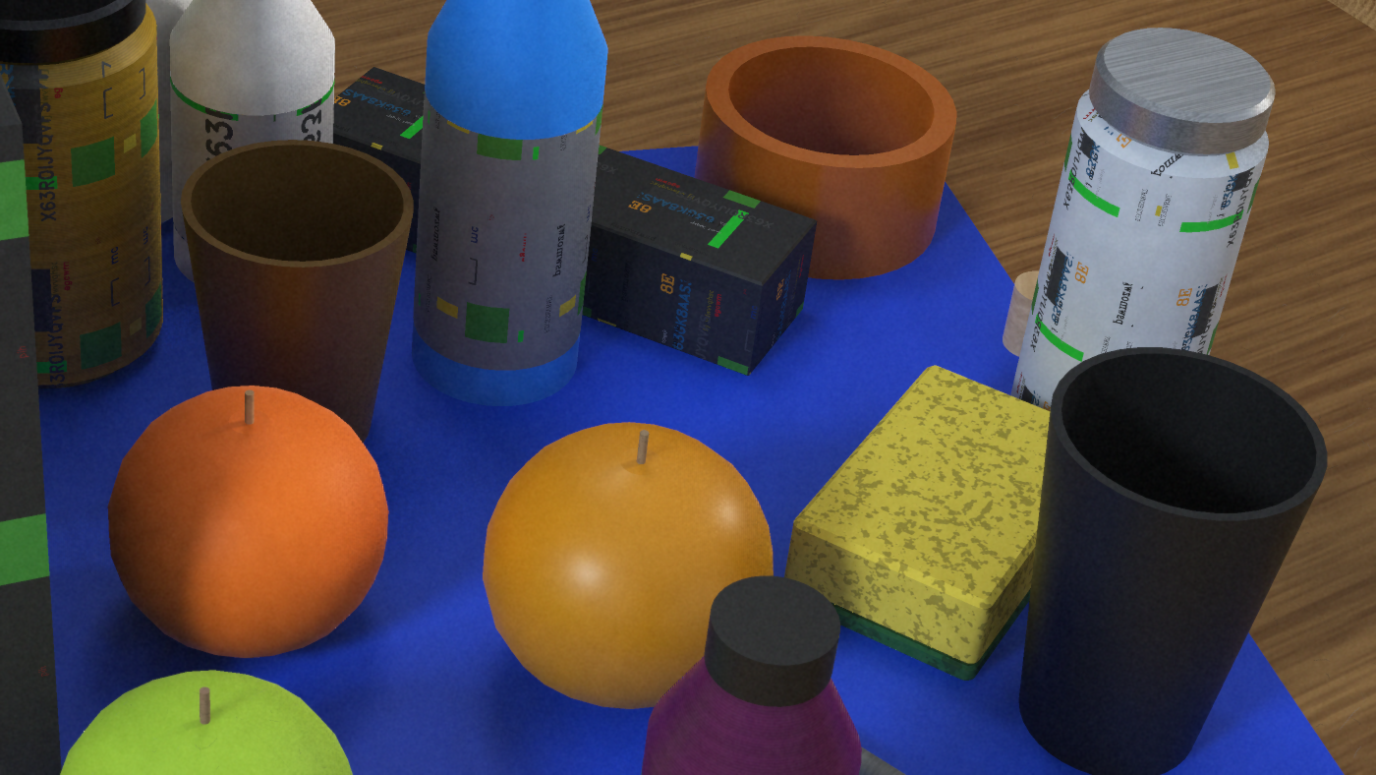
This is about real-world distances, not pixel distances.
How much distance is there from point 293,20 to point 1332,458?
1.245 ft

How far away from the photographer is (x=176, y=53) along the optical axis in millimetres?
830

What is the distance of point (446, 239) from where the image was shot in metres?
0.806

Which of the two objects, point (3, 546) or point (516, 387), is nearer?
point (3, 546)

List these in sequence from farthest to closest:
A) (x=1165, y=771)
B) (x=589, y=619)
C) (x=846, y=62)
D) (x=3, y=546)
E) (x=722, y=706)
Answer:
(x=846, y=62) → (x=1165, y=771) → (x=589, y=619) → (x=3, y=546) → (x=722, y=706)

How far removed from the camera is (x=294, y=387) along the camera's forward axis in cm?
77.8

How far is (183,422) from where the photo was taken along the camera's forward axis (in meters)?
0.705

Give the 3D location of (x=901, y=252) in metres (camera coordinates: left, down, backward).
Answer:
(-0.078, -0.049, -0.925)

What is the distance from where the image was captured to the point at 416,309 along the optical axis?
33.04 inches

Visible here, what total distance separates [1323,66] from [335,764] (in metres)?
0.630

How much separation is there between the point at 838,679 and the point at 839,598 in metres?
0.026

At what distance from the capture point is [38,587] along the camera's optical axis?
62.9 cm

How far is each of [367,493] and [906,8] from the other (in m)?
0.464

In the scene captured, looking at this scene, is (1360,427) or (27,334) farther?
(1360,427)

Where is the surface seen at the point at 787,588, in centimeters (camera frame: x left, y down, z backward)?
(-2.3, 4.7, -58.7)

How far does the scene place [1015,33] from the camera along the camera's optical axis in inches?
42.64

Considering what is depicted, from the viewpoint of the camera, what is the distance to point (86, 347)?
810mm

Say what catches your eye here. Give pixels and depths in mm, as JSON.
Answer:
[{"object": "sponge", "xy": [931, 523], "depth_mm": 764}]
